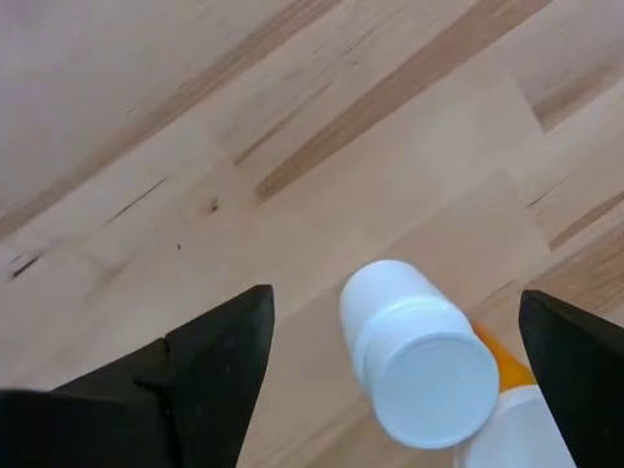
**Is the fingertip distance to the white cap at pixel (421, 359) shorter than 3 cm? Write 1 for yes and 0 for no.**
1

